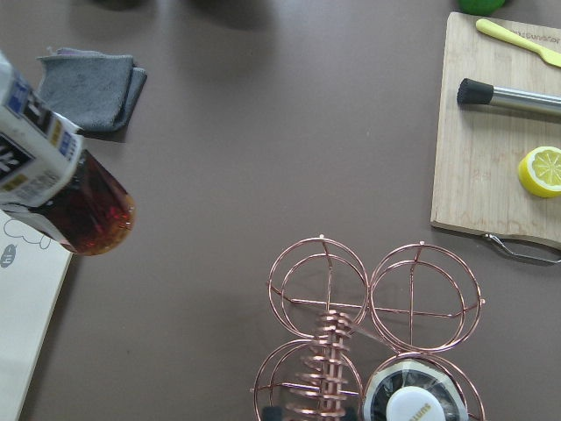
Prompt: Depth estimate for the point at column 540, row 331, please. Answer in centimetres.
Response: It's about 44.8 centimetres away.

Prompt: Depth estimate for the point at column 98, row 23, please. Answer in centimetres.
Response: It's about 60.2 centimetres away.

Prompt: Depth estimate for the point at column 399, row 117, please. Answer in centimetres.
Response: It's about 54.3 centimetres away.

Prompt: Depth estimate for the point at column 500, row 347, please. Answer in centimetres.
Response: It's about 44.2 centimetres away.

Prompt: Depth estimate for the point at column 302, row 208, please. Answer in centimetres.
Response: It's about 49.9 centimetres away.

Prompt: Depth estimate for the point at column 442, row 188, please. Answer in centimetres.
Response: It's about 49.6 centimetres away.

